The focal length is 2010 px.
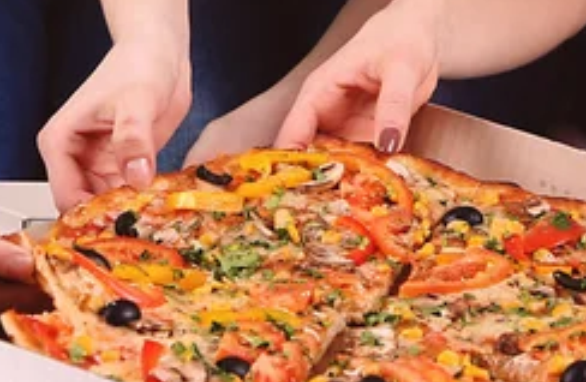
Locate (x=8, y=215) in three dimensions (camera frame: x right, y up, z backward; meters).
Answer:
(-0.21, -0.02, -1.49)

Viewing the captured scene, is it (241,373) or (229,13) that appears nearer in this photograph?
(241,373)

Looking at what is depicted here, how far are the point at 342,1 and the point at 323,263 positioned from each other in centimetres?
69

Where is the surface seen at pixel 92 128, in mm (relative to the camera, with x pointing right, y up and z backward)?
(-143, 45, -1446)

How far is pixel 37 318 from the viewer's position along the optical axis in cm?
121

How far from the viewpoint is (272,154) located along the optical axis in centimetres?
148

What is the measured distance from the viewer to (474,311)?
1.28 meters

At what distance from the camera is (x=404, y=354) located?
1.21 metres

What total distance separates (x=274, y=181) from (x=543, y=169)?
0.65ft

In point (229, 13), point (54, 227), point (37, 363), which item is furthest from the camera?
point (229, 13)

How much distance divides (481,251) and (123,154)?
0.26 metres

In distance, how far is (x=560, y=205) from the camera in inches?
55.5

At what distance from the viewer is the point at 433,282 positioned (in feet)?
4.33

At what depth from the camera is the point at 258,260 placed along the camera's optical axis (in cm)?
134

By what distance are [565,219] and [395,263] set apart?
0.13m

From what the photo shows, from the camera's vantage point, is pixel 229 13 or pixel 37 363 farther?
pixel 229 13

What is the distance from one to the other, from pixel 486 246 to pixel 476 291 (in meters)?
0.06

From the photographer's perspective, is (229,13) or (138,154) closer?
(138,154)

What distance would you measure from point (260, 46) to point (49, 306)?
70 centimetres

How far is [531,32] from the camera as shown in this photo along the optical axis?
5.52 feet

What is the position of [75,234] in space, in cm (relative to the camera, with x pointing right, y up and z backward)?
(-14, -3, -134)

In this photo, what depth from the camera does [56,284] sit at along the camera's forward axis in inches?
49.1

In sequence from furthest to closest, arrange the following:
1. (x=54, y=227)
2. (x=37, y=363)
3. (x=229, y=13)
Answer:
(x=229, y=13) > (x=54, y=227) > (x=37, y=363)
